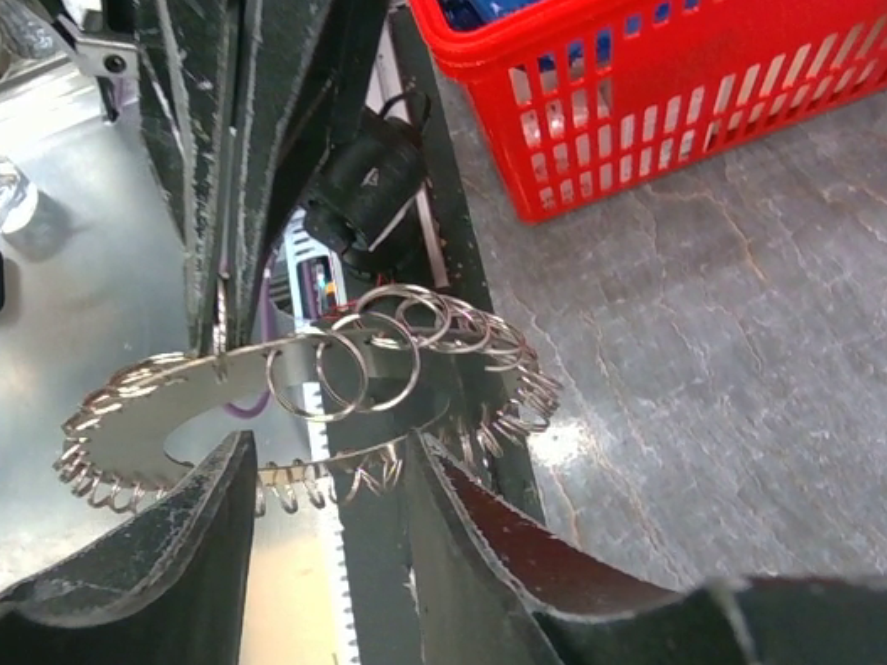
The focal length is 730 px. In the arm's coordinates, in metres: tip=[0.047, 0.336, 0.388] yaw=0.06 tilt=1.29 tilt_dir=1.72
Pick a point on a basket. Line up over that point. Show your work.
Basket: pixel (690, 49)
Spot straight below the gripper: (507, 595)
Offset right in the picture ≈ 0.144 m
Offset up in the picture ≈ 0.272 m
Picture right, in the arm's axes = (cos(yaw), sin(yaw)) = (cos(0.06), sin(0.06)) = (0.998, 0.060)
Picture up, in the arm's axes = (-sin(yaw), cos(yaw)) = (-0.060, 0.998)
Move = offset right * picture right + offset up * picture up = 0.144 * (0.998, 0.060) + 0.272 * (-0.060, 0.998) = (0.127, 0.280) m
New position = tip + move = (0.047, 0.336) + (0.127, 0.280) = (0.174, 0.616) m
Distance to move = sqrt(0.127^2 + 0.280^2) = 0.307 m
Lined up before moving (within 0.02 m)? 0.307 >= 0.02, so no
